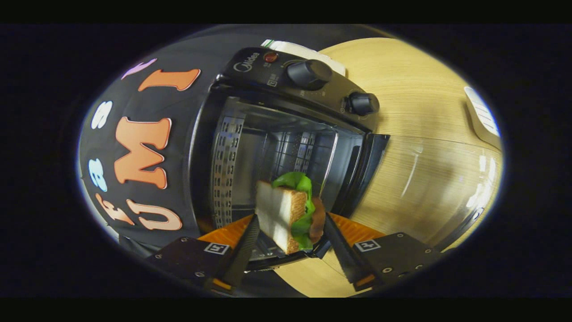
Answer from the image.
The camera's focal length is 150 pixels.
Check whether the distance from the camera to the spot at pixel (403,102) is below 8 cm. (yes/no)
No.
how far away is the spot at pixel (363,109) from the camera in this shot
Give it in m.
0.131 m.
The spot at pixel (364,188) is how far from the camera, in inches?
6.5 in.
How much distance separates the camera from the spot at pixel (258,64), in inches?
3.3 in.
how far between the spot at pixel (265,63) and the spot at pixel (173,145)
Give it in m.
0.544 m.
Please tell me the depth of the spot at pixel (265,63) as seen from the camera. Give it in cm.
8.5 cm.
